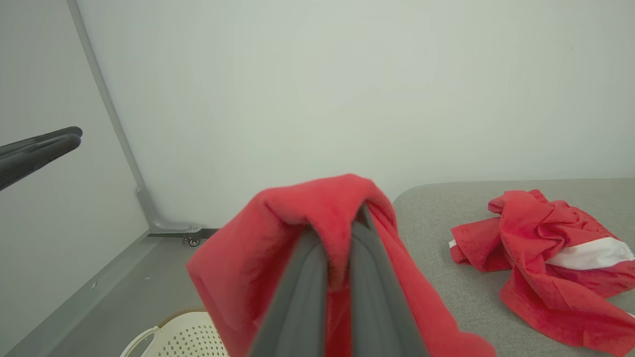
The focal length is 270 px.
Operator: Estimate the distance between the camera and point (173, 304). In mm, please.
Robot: 821 mm.
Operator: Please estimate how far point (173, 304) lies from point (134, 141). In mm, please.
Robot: 611 mm.
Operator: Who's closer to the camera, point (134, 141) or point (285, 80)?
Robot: Point (285, 80).
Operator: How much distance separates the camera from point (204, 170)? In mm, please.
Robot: 999 mm.
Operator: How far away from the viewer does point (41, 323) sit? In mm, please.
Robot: 682 mm.
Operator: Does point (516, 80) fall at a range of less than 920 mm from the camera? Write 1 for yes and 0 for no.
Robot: 1
